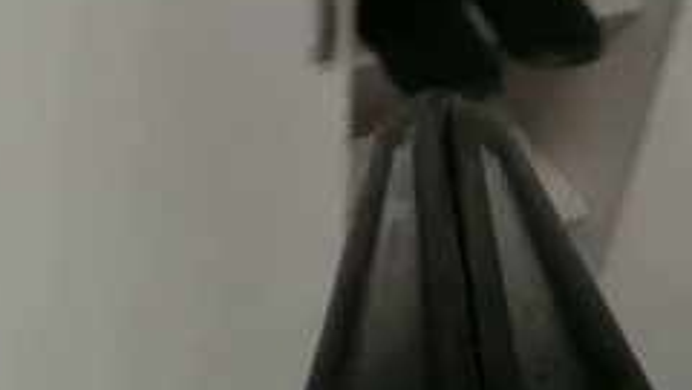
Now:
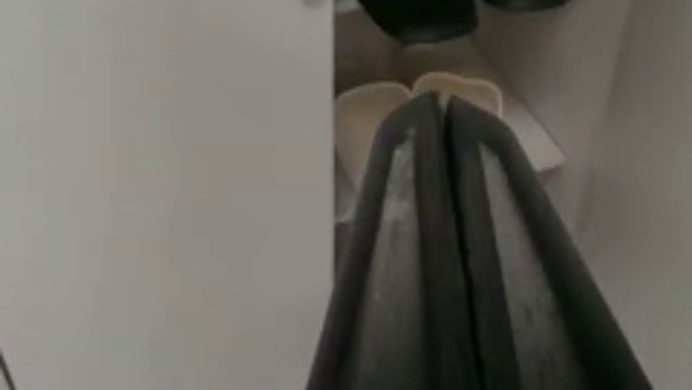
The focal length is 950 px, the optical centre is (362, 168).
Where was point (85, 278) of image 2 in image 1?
[78, 352]
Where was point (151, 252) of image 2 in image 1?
[150, 323]
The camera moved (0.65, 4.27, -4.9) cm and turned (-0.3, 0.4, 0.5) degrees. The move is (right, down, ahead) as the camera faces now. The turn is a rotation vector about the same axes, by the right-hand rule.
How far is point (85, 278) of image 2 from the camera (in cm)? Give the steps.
Match in image 1: (78, 352)
Lens distortion: small
Corrected for the turn = (78, 352) rotated by (0.3, -0.4, -0.5) degrees = (73, 350)
Parallax in y = 350 - 278 = 72 px
Pixels from centre = 350 - 168 = 182 px
Depth = (focal length × move down - pixels from centre × move ahead) / parallax = (950 × 4.27 - 182 × (-4.9)) / 72 = (4056.5 - (-891.8)) / 72 = 4948.3 / 72 = 68.7 cm
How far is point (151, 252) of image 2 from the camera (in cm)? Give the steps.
Match in image 1: (150, 323)
Lens distortion: small
Corrected for the turn = (150, 323) rotated by (0.3, -0.4, -0.5) degrees = (145, 320)
Parallax in y = 320 - 252 = 68 px
Pixels from centre = 320 - 168 = 152 px
Depth = (focal length × move down - pixels from centre × move ahead) / parallax = (950 × 4.27 - 152 × (-4.9)) / 68 = (4056.5 - (-744.8)) / 68 = 4801.3 / 68 = 70.6 cm
